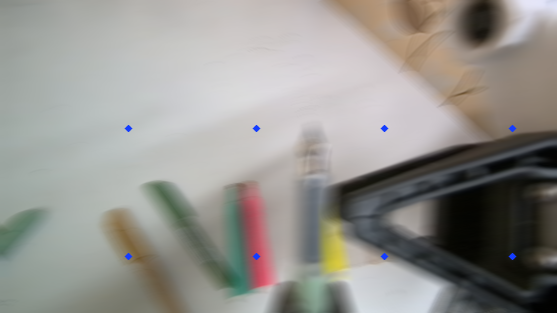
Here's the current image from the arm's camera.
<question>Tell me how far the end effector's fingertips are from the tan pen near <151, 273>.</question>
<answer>about 19.5 centimetres</answer>
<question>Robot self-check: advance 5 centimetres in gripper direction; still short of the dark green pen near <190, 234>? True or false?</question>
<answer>true</answer>
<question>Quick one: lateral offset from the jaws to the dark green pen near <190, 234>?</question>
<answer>12.4 centimetres left</answer>
